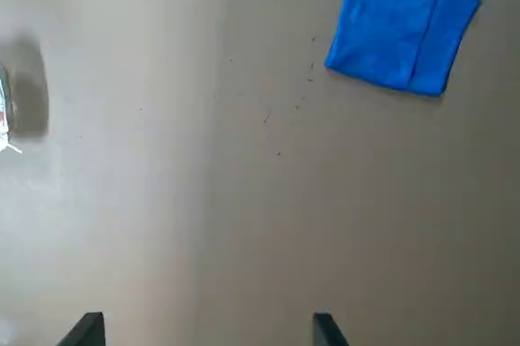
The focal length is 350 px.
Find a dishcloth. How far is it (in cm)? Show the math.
Location: (404, 33)
Opposite edges: (341, 12), (459, 47)
Apparent span = sqrt((459 - 341)^2 + (47 - 12)^2) = 123 px
True span ≈ 17.4 cm
Distance from the camera = focal length * true span / apparent span = 350 * 17.4 / 123 = 49.5 cm
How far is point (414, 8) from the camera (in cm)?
47.4
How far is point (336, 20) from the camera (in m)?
0.491
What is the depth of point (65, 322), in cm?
64.6
